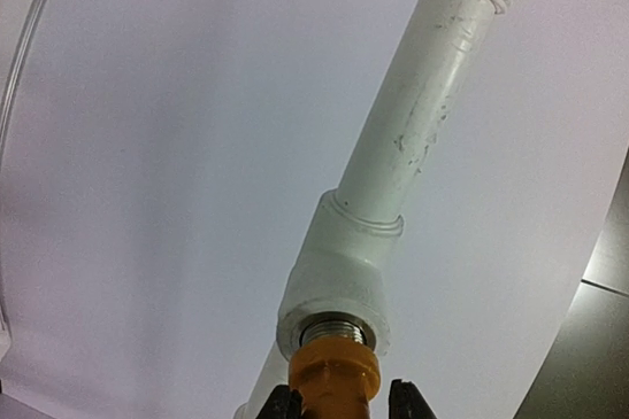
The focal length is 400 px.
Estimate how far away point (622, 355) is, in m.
0.723
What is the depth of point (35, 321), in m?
0.450
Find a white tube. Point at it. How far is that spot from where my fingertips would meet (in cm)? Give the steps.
Where the fingertips would meet: pixel (352, 400), depth ≈ 9.4 cm
White tube: pixel (452, 15), depth ≈ 11.1 cm
Ahead = object depth − fingertip depth = 11.1 − 9.4 = 1.7 cm
Right of the fingertips ≈ 3.2 cm
Down from the fingertips ≈ -10.9 cm
Distance = √(ahead² + right² + down²) = √(1.7² + 3.2² + (-10.9)²) = 11.5 cm
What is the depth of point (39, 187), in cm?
42.3
